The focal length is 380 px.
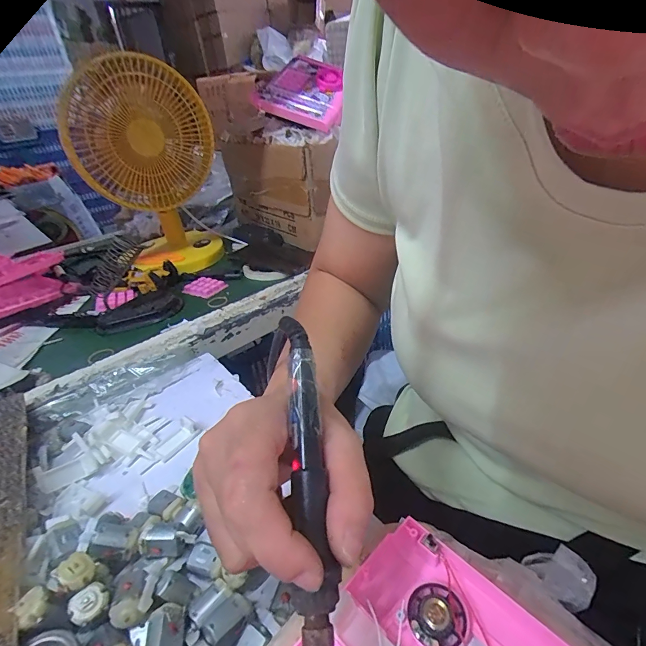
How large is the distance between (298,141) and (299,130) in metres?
0.018

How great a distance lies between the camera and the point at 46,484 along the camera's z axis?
1.026 feet

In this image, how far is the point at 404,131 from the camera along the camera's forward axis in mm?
241

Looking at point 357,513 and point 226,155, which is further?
point 226,155

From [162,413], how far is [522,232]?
1.177 feet

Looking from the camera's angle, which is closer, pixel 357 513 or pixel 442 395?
pixel 357 513

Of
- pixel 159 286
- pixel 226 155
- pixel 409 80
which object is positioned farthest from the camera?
pixel 226 155

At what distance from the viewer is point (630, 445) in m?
0.183

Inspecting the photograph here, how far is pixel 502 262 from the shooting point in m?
0.199

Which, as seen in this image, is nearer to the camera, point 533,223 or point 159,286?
point 533,223

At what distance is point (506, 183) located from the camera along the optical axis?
0.634 ft

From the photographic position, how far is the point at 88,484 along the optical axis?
32.8cm

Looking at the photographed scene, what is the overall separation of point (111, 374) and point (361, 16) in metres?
0.413

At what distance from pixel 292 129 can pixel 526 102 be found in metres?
0.546

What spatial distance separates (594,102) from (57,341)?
62.5 cm

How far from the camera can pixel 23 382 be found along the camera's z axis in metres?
0.423

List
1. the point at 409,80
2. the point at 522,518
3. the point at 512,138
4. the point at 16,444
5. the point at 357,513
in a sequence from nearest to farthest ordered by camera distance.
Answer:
the point at 357,513 → the point at 512,138 → the point at 409,80 → the point at 522,518 → the point at 16,444

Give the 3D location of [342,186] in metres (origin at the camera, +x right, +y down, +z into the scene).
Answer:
(0.016, -0.111, 0.310)

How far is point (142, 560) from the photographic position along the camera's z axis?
0.254m

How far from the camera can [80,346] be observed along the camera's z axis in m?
0.505

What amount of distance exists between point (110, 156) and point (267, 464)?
1.992 ft

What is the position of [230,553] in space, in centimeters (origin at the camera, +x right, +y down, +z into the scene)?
(-4.2, 10.5, 17.5)

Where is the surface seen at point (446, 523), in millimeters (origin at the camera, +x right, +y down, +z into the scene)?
(111, 180, 344)
